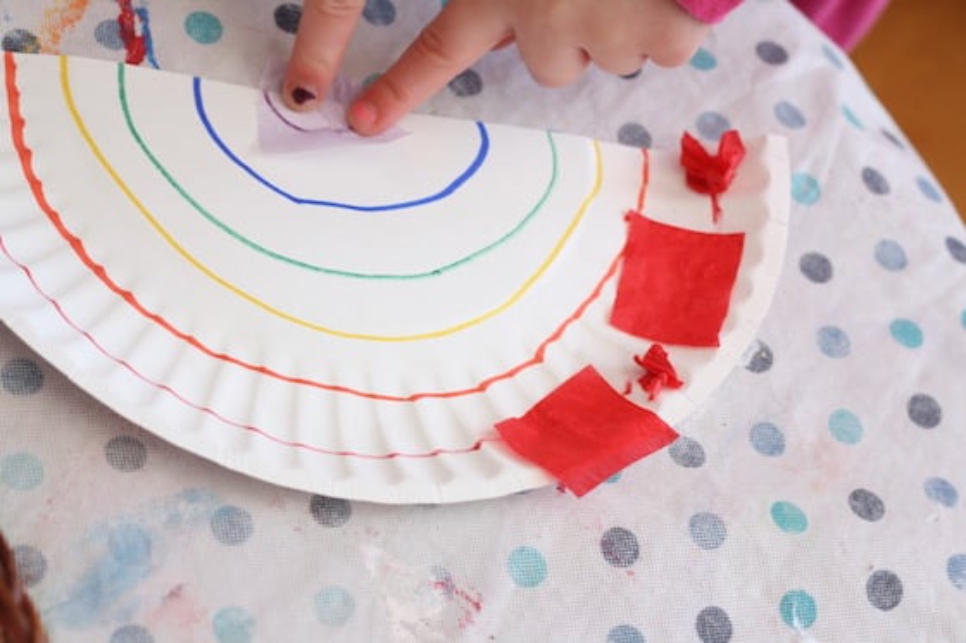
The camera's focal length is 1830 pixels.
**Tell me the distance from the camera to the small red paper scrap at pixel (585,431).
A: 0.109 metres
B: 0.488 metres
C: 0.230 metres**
B

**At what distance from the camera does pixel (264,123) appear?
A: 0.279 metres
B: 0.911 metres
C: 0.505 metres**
C

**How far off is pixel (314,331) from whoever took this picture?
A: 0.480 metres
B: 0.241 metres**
A

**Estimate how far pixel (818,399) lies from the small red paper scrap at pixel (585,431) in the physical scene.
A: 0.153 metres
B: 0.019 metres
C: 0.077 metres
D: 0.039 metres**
C

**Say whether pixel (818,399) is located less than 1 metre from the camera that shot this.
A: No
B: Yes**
B

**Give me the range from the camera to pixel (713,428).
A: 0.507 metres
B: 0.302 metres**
A

